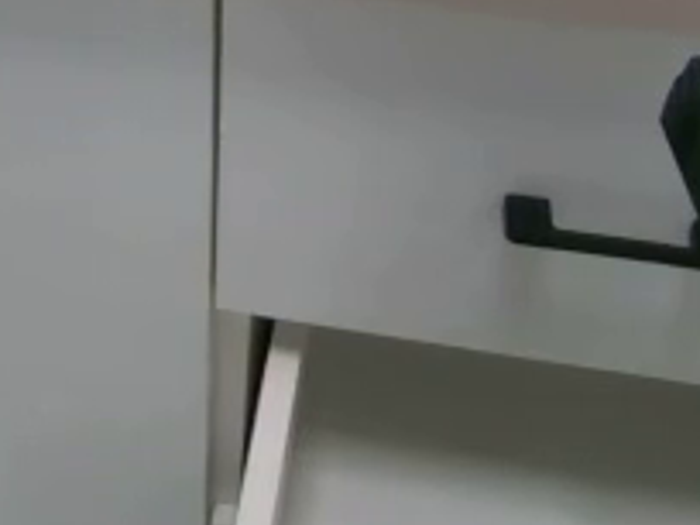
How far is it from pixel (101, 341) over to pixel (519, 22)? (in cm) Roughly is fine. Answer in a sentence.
The straight-line distance between pixel (101, 341) and pixel (519, 22) is 31 cm.
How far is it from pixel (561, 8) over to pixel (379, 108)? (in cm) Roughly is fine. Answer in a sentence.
The straight-line distance between pixel (561, 8) and pixel (379, 108) is 10 cm.
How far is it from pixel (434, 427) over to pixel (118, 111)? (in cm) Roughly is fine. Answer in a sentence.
The straight-line distance between pixel (434, 427) and pixel (118, 111) is 37 cm.
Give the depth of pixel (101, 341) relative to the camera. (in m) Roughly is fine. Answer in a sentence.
The distance from the camera to pixel (101, 341) is 0.64 m.
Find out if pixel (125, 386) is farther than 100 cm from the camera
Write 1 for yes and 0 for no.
0
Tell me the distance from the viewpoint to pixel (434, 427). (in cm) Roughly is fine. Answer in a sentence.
Seen from the camera, pixel (434, 427) lies at a depth of 79 cm.
